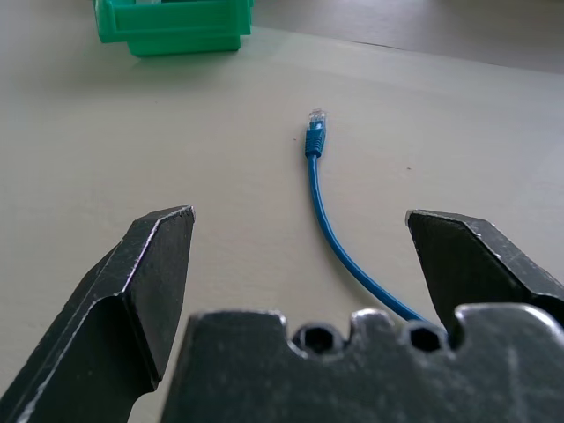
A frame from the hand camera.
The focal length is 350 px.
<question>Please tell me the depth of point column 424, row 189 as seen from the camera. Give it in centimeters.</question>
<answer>19.3</answer>
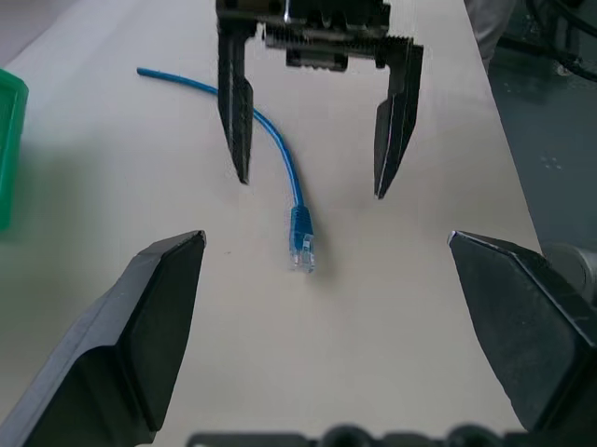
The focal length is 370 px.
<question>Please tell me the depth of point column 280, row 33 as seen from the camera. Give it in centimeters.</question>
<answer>16.5</answer>
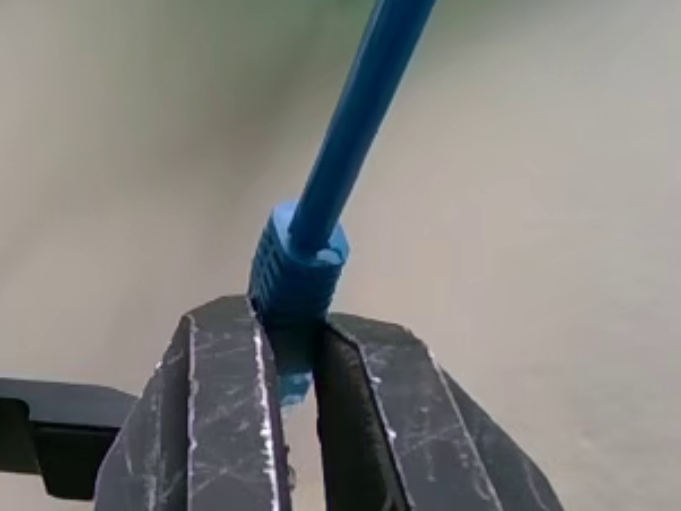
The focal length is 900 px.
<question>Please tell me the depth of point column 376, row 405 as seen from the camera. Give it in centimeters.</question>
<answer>7.8</answer>
